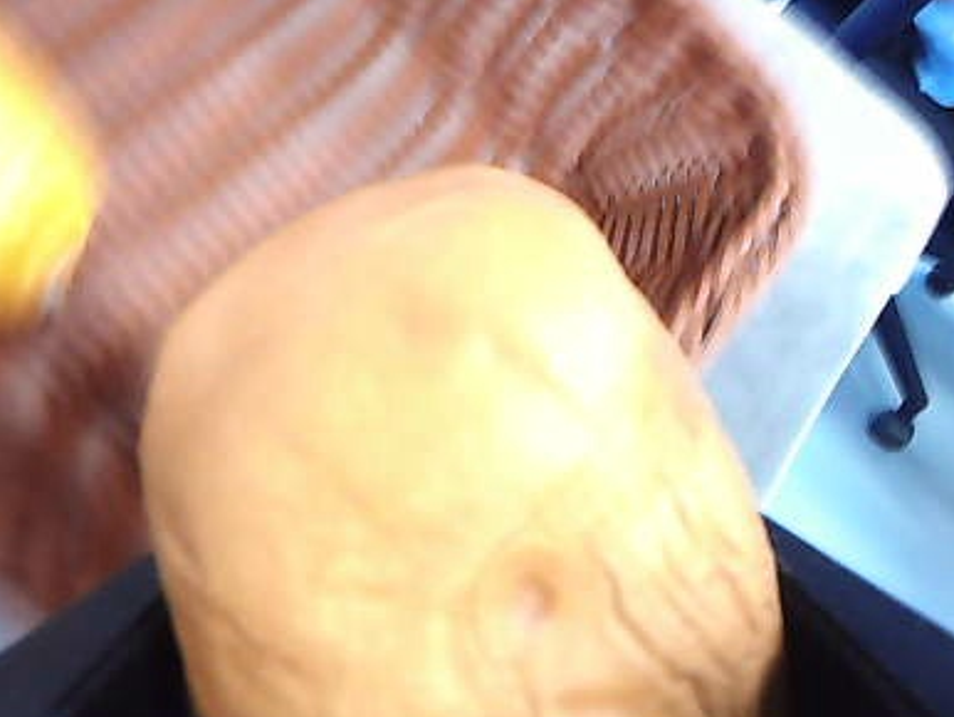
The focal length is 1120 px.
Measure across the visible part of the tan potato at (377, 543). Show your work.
Physical size ≈ 6.7 cm
Edges: (157, 551), (765, 531)
Apparent size = √((765 - 157)² + (551 - 531)²) = 608 px
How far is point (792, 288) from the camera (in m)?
0.57
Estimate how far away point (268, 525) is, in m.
0.11
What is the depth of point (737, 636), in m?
0.12
